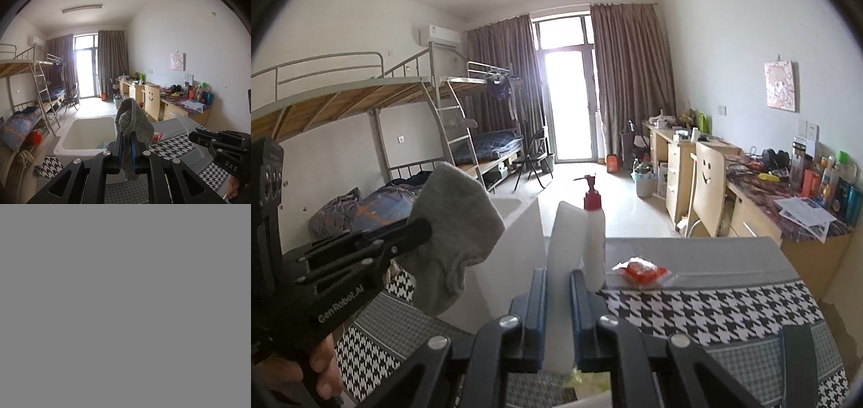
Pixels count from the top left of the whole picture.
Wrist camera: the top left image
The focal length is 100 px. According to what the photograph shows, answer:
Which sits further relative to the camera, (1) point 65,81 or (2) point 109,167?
(1) point 65,81

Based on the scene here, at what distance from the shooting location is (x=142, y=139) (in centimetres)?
14.1

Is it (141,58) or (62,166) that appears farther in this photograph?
(141,58)

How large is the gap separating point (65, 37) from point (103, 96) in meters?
2.858

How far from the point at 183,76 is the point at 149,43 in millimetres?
1321

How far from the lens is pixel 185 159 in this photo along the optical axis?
30.4cm

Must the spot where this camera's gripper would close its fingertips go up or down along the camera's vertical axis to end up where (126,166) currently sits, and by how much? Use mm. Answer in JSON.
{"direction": "down", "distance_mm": 40}

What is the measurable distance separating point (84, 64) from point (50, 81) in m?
1.551

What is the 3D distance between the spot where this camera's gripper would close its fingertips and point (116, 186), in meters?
0.232

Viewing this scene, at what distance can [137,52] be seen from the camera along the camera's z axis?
2.591 meters

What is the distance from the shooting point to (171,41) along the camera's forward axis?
127.1 cm

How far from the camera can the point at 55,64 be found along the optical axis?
75.76 inches

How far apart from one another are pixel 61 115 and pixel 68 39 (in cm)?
284.9

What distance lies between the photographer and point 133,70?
3152mm

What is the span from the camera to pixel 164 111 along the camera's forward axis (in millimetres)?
1099

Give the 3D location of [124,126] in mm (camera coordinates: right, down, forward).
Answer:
(-2, 21, 119)

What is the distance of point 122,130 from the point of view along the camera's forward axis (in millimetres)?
117

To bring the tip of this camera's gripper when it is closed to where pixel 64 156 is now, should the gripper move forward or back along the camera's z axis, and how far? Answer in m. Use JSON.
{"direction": "forward", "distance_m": 0.030}

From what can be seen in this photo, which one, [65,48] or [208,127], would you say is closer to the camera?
[208,127]

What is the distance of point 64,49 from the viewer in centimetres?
253.4

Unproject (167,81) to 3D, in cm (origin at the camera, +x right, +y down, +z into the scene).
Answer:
(79.2, -53.4, 168.0)

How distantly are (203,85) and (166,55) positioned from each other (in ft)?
3.078

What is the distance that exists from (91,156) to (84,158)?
0.062 feet

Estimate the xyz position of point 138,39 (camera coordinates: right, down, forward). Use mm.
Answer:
(368, -2143, 2374)

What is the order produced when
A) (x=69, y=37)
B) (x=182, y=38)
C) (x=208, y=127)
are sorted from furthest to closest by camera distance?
(x=69, y=37)
(x=182, y=38)
(x=208, y=127)

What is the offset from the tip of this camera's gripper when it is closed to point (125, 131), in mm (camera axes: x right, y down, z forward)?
(0, -7, -14)

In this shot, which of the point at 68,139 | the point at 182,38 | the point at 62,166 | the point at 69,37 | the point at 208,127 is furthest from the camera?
the point at 69,37
